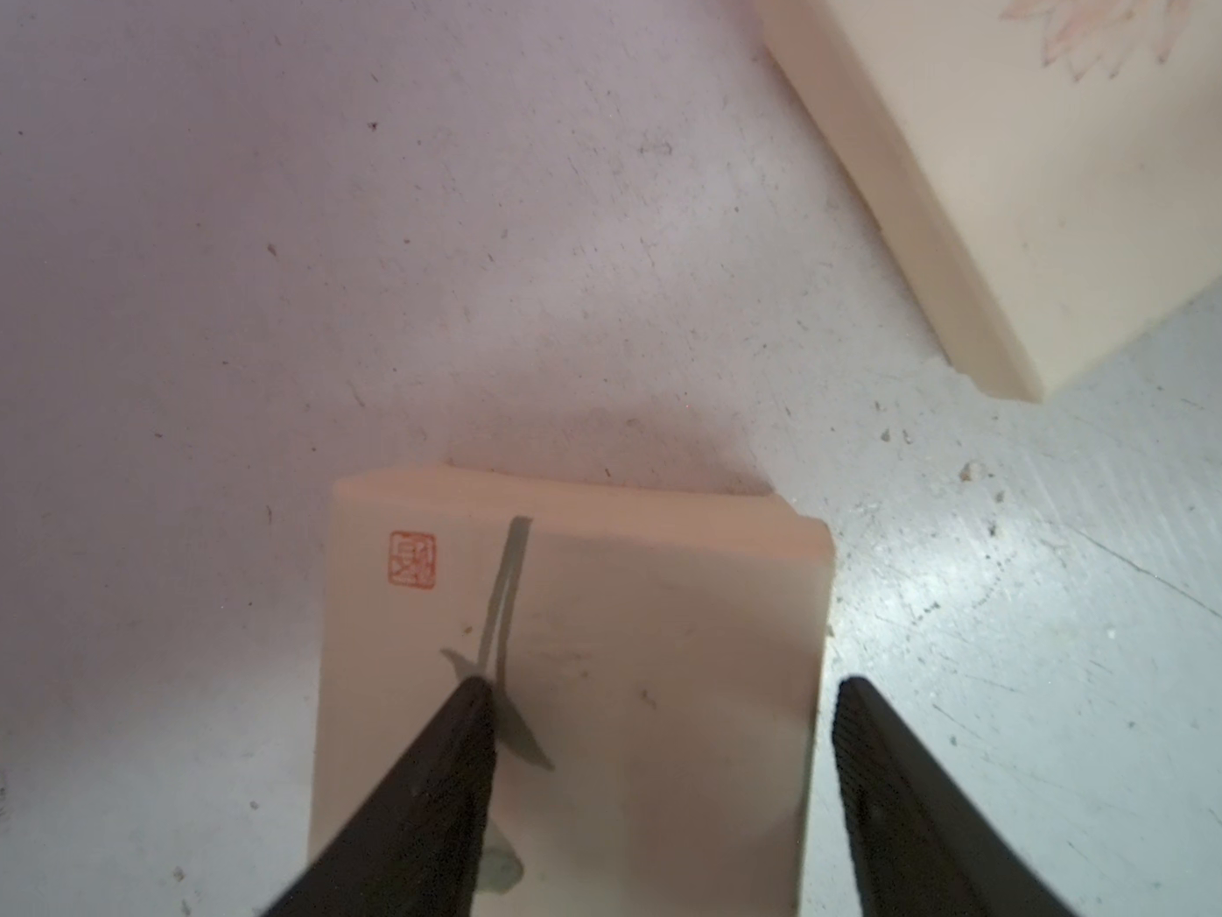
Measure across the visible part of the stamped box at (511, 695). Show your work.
True size ≈ 8.6 cm
Endpoints: (320, 678), (815, 723)
Size in the image = √((815 − 320)² + (723 − 678)²) = 497 px
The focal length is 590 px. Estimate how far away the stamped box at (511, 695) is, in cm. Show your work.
Distance = focal length × true size ÷ size in the image = 590 × 8.6 ÷ 497 = 10.2 cm
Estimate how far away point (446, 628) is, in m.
0.103
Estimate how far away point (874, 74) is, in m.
0.099
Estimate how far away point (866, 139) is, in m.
0.111
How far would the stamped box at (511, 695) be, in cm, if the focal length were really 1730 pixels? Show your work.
Distance = focal length × true size ÷ size in the image = 1730 × 8.6 ÷ 497 = 29.9 cm
